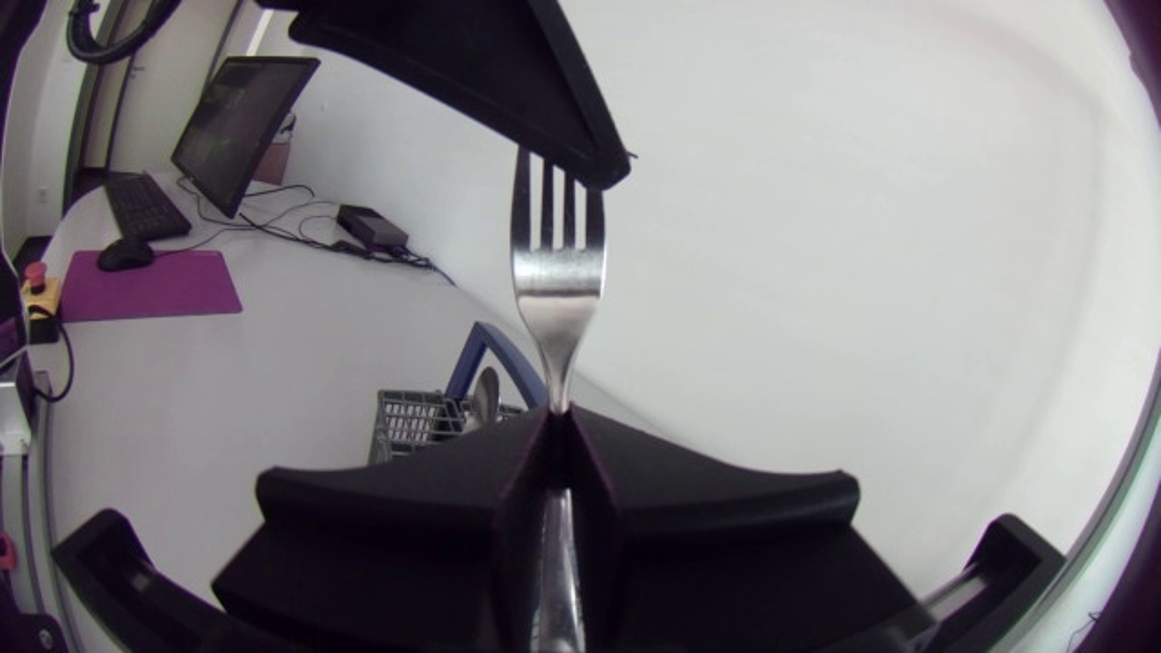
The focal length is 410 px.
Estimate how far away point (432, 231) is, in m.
0.783
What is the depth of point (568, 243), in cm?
10.0
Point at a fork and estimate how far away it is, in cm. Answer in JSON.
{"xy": [557, 274], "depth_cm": 9.9}
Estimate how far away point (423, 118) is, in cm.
74.3
